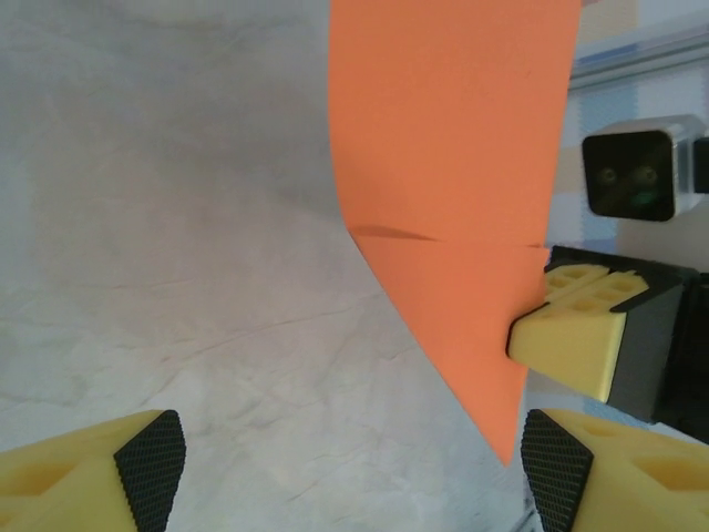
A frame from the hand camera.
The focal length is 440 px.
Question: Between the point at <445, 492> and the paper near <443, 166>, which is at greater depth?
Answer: point at <445, 492>

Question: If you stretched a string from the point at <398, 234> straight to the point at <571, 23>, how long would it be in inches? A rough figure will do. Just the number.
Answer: 3

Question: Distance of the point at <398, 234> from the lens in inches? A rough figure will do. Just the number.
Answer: 5

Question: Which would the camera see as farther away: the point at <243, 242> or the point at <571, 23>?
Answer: point at <243, 242>

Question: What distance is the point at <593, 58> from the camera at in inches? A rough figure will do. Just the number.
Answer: 28

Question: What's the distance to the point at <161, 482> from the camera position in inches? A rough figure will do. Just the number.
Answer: 3

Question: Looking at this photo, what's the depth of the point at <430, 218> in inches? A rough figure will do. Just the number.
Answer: 5

